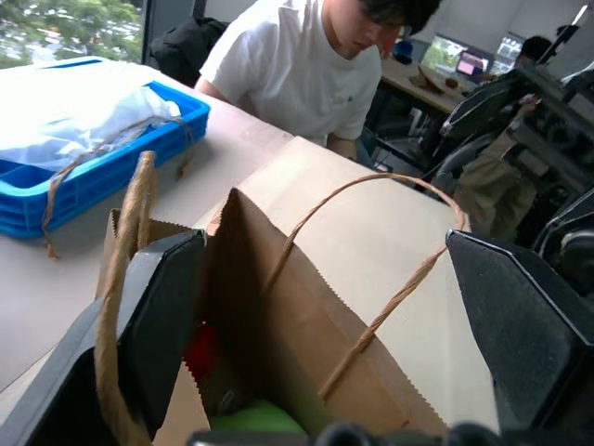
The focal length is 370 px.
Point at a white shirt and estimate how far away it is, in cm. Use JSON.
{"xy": [275, 65], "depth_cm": 86.9}
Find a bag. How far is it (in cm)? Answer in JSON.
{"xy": [288, 334], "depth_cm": 23.7}
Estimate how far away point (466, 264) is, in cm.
9.4
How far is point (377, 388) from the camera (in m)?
0.189
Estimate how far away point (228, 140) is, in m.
0.660
